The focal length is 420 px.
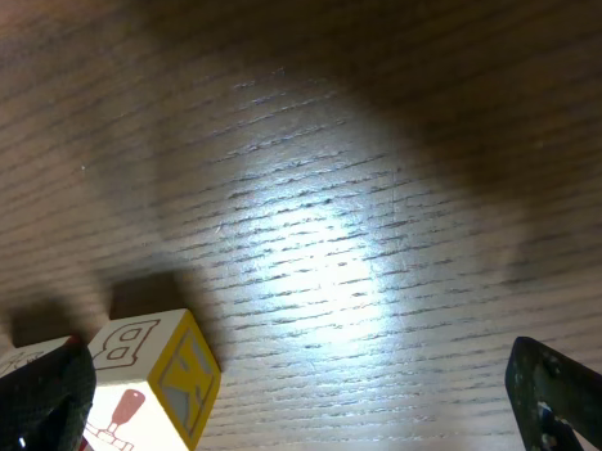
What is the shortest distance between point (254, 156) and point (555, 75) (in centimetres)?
6.7

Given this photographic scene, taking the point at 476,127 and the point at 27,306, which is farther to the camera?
the point at 27,306

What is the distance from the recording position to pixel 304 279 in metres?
0.117

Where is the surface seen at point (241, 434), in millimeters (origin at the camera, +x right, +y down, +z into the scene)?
(-22, 77, 152)

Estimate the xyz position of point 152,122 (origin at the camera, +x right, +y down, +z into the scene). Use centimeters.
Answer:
(-3.7, -2.5, 10.2)

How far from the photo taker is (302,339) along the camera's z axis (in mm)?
127

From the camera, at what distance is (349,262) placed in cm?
11.3

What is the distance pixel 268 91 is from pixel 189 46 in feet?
0.066

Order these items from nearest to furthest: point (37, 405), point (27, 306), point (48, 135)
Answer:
point (37, 405) → point (48, 135) → point (27, 306)

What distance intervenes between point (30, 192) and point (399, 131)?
102mm

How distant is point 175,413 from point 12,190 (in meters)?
0.078

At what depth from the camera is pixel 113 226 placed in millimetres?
118

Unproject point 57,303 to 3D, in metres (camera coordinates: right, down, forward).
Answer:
(-0.080, 0.026, 0.135)

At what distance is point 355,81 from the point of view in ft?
0.301

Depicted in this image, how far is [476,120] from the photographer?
0.092 meters

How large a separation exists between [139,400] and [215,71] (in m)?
0.084

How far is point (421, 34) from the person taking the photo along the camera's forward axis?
8.6 cm

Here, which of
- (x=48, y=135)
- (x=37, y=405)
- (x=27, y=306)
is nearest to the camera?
(x=37, y=405)

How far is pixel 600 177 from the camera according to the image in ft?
0.309

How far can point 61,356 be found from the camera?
8.3 centimetres

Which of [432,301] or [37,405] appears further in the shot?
[432,301]

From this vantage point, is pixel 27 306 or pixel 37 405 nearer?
pixel 37 405

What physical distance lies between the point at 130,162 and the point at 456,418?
124 millimetres
